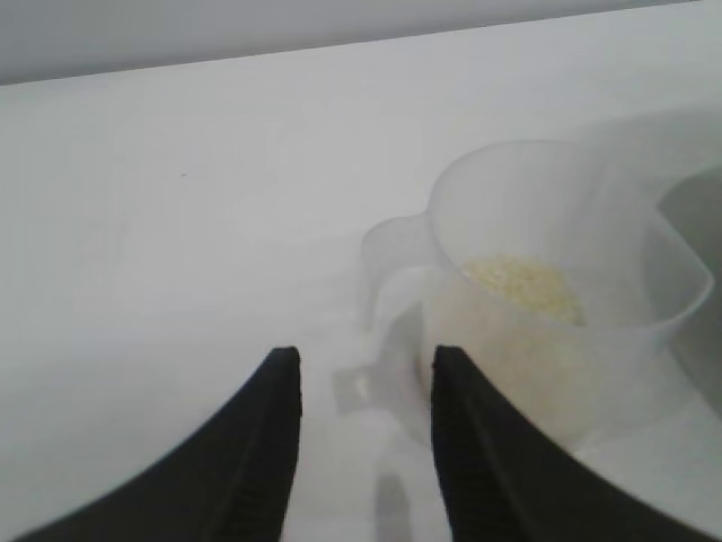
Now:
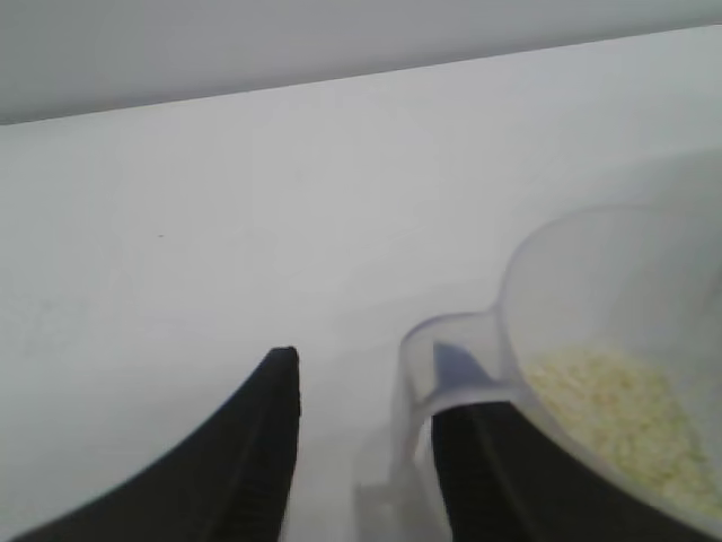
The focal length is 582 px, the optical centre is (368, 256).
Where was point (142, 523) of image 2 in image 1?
on the gripper
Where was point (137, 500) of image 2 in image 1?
on the gripper
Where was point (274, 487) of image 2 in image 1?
on the gripper
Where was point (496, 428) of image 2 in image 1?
on the gripper
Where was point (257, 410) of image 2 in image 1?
on the gripper
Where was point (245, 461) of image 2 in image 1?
on the gripper
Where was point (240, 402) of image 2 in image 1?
on the gripper
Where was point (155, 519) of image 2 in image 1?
on the gripper
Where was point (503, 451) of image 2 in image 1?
on the gripper
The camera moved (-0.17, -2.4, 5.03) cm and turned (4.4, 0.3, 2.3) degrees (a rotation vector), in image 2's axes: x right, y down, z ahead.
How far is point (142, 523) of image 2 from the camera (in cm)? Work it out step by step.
Same point in image 1: it moves with the camera, so can't triangulate
Depth by eye ≈ 6.3 cm
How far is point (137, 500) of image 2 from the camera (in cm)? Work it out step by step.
Same point in image 1: it moves with the camera, so can't triangulate
Depth by eye ≈ 6.8 cm
